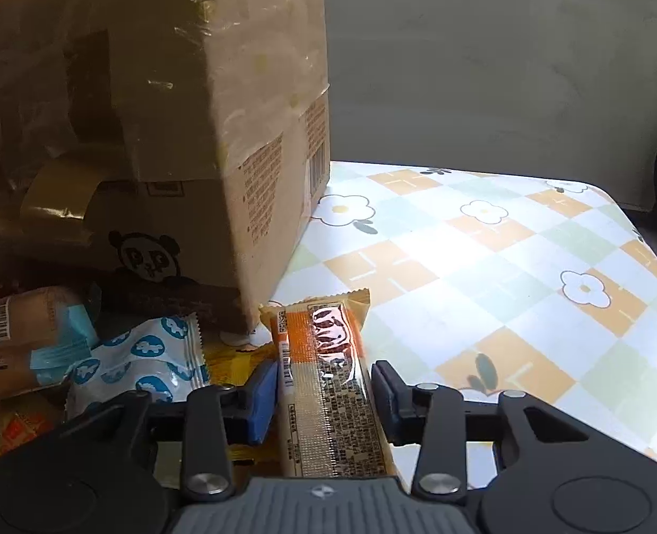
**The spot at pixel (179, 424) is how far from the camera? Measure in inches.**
3.2 in

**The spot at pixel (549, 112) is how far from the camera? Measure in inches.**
47.9 in

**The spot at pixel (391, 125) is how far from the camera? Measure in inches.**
54.1 in

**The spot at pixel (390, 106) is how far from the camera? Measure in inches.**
52.4 in

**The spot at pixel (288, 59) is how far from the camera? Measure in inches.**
7.8 in

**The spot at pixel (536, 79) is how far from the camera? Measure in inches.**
45.5 in

